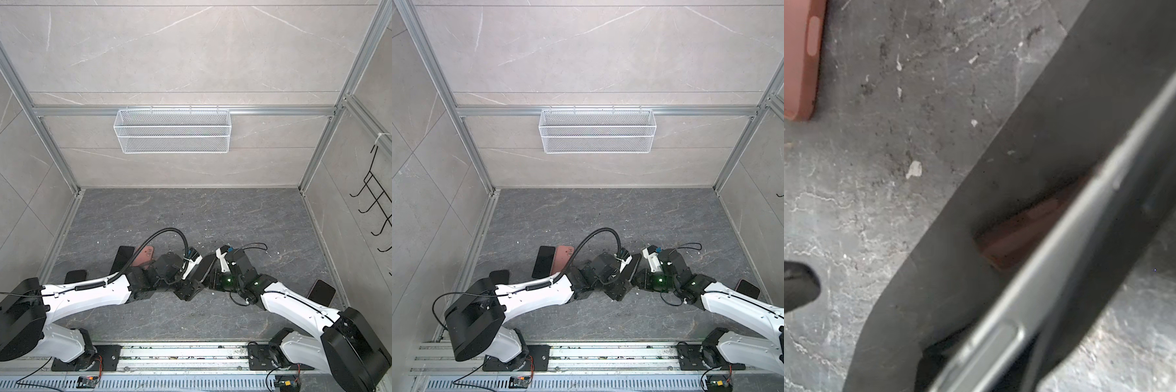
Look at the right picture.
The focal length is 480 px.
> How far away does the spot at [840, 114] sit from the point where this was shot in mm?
The picture puts the spot at [840, 114] at a depth of 280 millimetres.
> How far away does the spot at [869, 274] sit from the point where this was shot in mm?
The picture puts the spot at [869, 274] at a depth of 266 millimetres.
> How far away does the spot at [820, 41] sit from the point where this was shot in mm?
The picture puts the spot at [820, 41] at a depth of 290 millimetres.
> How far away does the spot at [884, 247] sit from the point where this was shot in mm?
The picture puts the spot at [884, 247] at a depth of 256 millimetres.
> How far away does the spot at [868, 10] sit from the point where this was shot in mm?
The picture puts the spot at [868, 10] at a depth of 255 millimetres.
